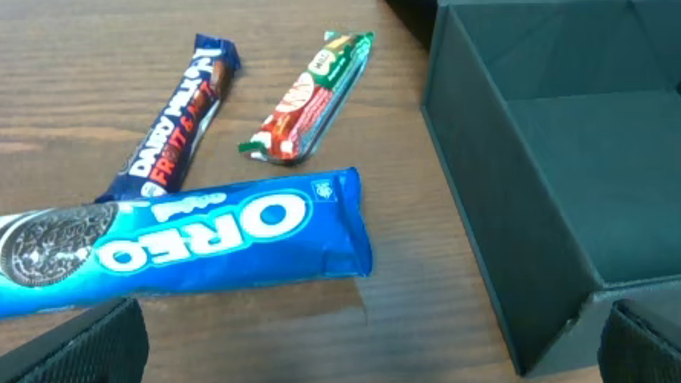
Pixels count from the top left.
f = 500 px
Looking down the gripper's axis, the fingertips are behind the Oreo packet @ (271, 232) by 11 centimeters.
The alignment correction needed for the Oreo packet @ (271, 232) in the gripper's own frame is 4 centimeters left and 6 centimeters down.
